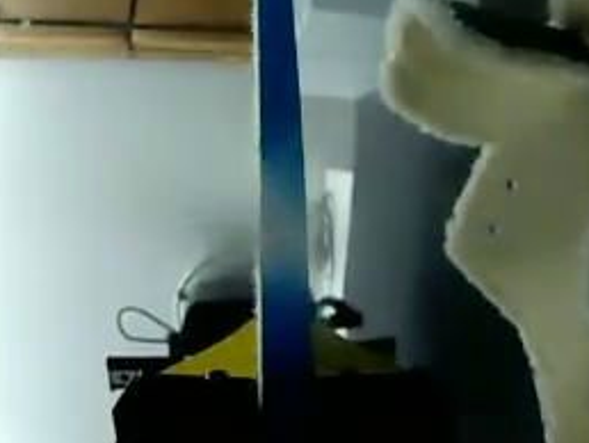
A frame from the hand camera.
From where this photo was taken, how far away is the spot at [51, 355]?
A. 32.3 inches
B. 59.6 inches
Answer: B
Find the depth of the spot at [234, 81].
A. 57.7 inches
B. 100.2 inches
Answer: A
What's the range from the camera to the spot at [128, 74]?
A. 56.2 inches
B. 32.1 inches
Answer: A
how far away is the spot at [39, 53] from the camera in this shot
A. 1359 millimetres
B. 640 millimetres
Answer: A
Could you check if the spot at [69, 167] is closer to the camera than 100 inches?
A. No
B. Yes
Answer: B
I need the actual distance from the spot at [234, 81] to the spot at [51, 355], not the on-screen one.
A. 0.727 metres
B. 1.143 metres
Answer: B
